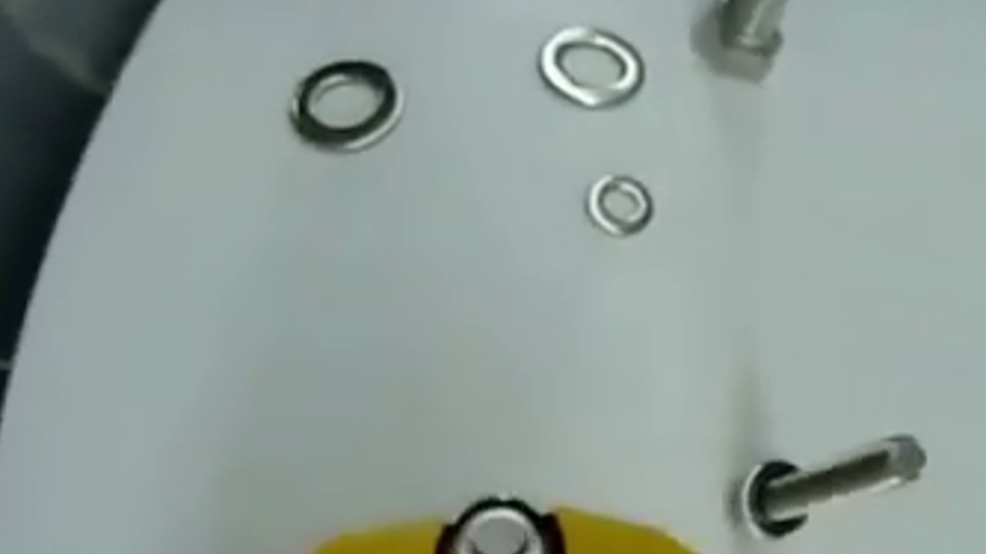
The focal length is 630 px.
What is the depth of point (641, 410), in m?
0.149
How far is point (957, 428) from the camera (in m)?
0.144
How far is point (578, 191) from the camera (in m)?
0.181
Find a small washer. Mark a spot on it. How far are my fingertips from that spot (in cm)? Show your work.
Where the fingertips would meet: at (493, 527), depth ~ 12.5 cm
Small washer: at (575, 37), depth ~ 21.2 cm
Forward = object depth - fingertip depth = 21.2 - 12.5 = 8.7 cm
Right of the fingertips ~ 3.1 cm
Down from the fingertips ~ -13.3 cm
Total distance = sqrt(forward**2 + right**2 + down**2) = sqrt(8.7**2 + 3.1**2 + (-13.3)**2) = 16.2 cm
